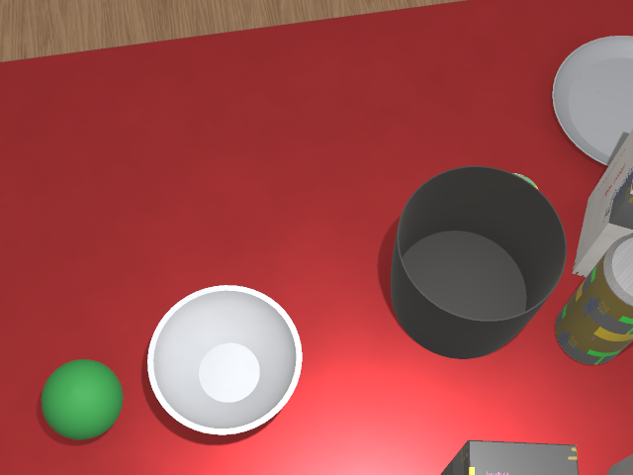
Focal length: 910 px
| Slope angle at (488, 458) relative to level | 0 deg |
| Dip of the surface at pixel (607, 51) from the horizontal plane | 28 deg |
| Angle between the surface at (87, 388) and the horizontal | 20 deg |
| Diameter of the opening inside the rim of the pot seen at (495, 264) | 11 centimetres |
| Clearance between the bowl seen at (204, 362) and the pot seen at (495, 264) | 8 centimetres |
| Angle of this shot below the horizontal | 66 deg |
